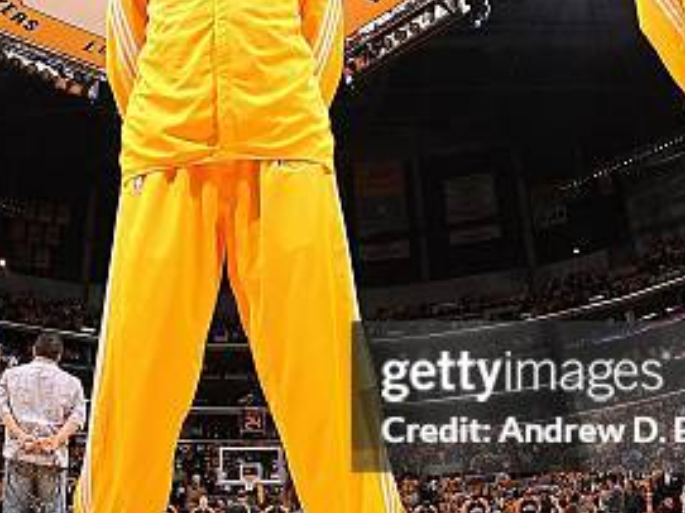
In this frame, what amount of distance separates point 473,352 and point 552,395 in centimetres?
187

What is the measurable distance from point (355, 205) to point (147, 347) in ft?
68.7

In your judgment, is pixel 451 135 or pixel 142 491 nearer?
pixel 142 491

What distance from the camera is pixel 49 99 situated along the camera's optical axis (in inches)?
760

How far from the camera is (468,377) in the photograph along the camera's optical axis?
66.8 feet

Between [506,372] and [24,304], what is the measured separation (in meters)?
8.97

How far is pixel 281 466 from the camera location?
59.9ft

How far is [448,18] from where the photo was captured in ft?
37.7

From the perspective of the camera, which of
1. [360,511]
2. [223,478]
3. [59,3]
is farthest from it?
[223,478]

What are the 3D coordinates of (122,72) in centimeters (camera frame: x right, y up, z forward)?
(-52, 44, 274)

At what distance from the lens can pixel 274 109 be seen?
244cm

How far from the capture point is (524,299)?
22.5 m

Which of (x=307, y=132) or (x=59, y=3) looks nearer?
(x=307, y=132)

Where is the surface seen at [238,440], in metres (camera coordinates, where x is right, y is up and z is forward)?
(-1.98, -3.52, 22.39)

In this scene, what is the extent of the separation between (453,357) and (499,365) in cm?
210

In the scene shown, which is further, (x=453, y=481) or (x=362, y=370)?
(x=453, y=481)

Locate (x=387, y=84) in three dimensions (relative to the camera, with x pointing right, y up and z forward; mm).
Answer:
(746, 2869, 19715)

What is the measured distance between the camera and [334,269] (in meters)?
2.37

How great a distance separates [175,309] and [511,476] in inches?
641

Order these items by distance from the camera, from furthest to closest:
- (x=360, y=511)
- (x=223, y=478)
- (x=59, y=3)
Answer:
(x=223, y=478)
(x=59, y=3)
(x=360, y=511)

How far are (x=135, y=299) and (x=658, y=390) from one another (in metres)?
17.2

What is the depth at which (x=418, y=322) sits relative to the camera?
2265 centimetres

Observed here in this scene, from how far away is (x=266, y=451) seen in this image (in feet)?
71.9
